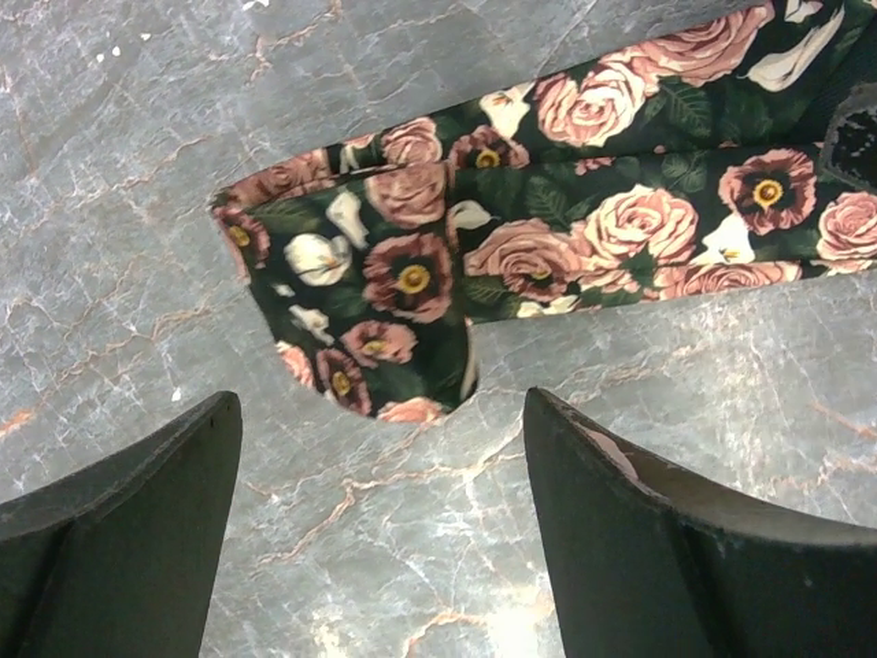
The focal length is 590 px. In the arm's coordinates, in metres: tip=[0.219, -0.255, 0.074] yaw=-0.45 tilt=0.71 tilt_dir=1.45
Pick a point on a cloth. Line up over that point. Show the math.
Cloth: at (602, 188)
Where the gripper would land: (380, 403)
Gap right in the picture: about 0.053 m
Gap up in the picture: about 0.053 m
Picture right, in the arm's axes = (cos(yaw), sin(yaw)) = (cos(-0.45), sin(-0.45)) = (0.900, -0.435)
Picture up, in the arm's axes = (-sin(yaw), cos(yaw)) = (0.435, 0.900)
Move = gap right * picture right + gap up * picture up = 0.053 * (0.900, -0.435) + 0.053 * (0.435, 0.900) = (0.071, 0.025) m
Goal = tip + move = (0.219, -0.255) + (0.071, 0.025) = (0.290, -0.230) m
Distance to move = sqrt(0.071^2 + 0.025^2) = 0.075 m
Already lined up (within 0.02 m)? 0.075 >= 0.02, so no
